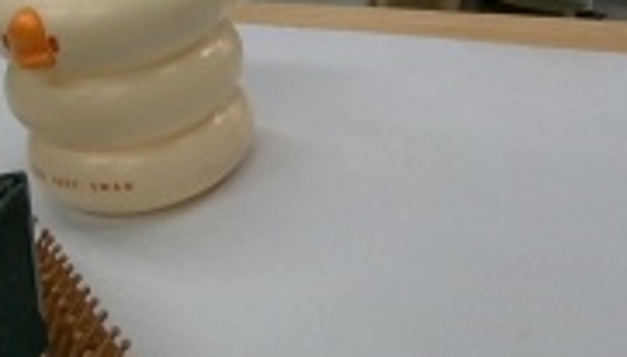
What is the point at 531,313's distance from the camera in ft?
0.795

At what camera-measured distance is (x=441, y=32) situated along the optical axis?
19.63 inches

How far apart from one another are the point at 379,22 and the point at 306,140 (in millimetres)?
200

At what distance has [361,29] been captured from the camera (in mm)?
513

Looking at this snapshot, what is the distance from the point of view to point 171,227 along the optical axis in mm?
307

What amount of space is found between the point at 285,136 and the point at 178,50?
0.089 meters

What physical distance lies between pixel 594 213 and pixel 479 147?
65 millimetres

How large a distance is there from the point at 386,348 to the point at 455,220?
7.2 cm

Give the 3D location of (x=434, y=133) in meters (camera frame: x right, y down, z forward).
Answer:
(0.055, -0.021, 0.349)

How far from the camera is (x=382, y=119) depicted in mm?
365

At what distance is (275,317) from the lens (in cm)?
25.4

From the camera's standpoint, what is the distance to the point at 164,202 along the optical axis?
12.14 inches

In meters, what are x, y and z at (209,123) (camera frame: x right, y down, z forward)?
(-0.044, -0.023, 0.315)

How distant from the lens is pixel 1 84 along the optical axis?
45.4 centimetres

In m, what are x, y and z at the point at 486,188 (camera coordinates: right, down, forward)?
(0.069, 0.004, 0.305)

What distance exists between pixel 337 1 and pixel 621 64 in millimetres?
1245

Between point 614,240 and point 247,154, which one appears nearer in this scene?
point 614,240

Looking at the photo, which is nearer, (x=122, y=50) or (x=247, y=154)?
(x=122, y=50)

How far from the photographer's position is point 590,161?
1.028 ft

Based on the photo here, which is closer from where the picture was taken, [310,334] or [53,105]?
[310,334]

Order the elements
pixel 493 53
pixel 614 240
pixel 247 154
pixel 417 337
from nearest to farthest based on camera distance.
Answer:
pixel 417 337, pixel 614 240, pixel 247 154, pixel 493 53

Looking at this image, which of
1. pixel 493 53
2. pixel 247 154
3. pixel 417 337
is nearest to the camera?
pixel 417 337

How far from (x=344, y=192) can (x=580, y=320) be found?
111 millimetres
